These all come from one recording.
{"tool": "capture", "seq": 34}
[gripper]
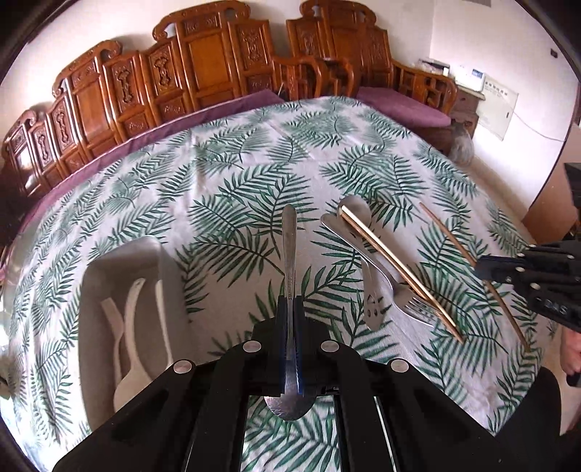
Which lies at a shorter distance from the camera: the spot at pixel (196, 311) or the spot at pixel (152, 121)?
spot at pixel (196, 311)

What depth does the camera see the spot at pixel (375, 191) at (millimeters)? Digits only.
305

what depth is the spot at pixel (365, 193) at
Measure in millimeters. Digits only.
303

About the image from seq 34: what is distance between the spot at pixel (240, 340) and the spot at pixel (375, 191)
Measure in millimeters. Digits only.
266

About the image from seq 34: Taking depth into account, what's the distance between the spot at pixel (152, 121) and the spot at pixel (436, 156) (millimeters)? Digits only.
1259

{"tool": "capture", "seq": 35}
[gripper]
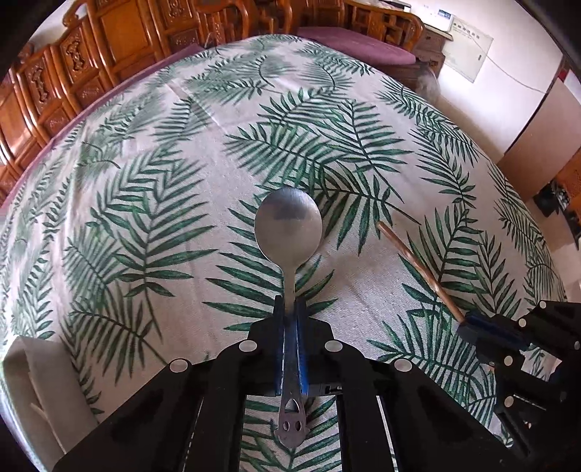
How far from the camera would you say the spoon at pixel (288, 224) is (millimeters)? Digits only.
140

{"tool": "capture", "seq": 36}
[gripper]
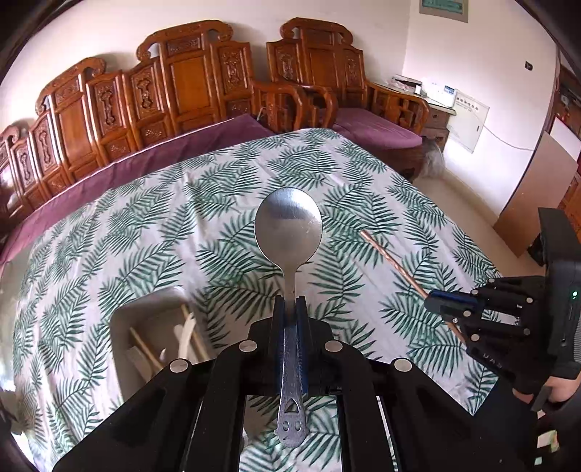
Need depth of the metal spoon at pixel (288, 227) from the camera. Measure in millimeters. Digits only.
139

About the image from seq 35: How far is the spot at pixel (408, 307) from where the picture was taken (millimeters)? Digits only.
132

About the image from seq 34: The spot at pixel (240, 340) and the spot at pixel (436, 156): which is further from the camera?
spot at pixel (436, 156)

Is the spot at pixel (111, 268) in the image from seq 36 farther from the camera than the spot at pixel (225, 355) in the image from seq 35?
Yep

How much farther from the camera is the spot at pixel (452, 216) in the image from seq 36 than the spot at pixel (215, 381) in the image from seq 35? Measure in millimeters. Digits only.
1147

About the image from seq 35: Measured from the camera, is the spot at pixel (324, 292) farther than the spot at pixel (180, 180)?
Nope

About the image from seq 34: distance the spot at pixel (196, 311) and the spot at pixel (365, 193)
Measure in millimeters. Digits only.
268

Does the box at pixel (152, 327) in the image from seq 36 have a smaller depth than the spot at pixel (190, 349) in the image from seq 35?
Nope

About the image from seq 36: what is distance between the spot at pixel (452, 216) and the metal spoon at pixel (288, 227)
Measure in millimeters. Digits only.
1545

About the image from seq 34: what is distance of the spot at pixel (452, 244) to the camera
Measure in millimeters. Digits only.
243

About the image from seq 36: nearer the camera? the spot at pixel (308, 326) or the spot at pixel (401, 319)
spot at pixel (308, 326)

